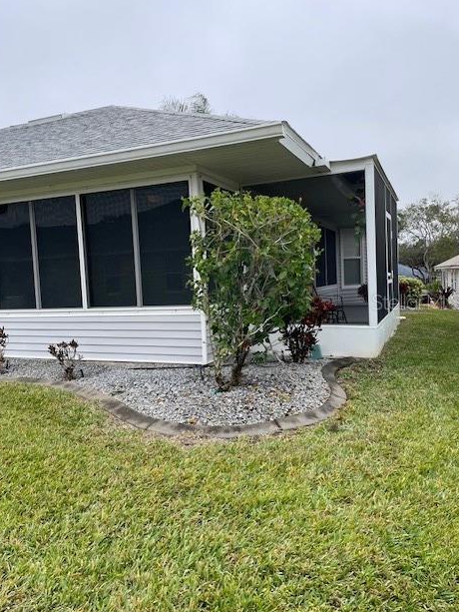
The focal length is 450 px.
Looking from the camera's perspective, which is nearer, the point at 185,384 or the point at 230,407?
the point at 230,407

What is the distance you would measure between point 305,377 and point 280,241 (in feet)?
5.62

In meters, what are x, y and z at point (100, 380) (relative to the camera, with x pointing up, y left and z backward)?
(-0.92, 1.59, -5.55)

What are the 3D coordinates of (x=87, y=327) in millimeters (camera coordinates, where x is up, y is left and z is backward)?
(-330, 2147, -6786)

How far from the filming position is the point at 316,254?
199 inches

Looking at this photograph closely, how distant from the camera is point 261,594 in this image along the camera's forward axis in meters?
2.03

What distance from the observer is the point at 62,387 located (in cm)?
530

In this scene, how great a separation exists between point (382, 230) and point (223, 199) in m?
4.23

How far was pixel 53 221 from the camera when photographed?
675 centimetres

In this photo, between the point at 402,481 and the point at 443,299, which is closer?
the point at 402,481

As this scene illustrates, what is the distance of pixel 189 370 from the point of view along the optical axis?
19.3 ft

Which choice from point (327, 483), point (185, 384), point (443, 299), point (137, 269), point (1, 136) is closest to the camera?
point (327, 483)

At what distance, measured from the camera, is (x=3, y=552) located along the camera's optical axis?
7.51 feet

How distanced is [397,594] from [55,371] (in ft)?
17.3

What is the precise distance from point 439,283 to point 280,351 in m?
22.6

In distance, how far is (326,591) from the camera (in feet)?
6.74

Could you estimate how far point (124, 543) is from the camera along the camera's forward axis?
7.71 ft

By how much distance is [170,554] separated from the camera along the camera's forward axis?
227 centimetres

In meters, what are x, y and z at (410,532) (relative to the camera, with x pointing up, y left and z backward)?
(-1.22, -0.98, -2.44)

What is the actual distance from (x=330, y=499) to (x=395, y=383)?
2850mm

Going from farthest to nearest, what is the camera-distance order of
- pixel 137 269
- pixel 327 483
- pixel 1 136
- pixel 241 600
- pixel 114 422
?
1. pixel 1 136
2. pixel 137 269
3. pixel 114 422
4. pixel 327 483
5. pixel 241 600

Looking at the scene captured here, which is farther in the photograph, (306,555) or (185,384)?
(185,384)

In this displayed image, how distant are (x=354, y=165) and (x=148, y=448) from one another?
4974 millimetres
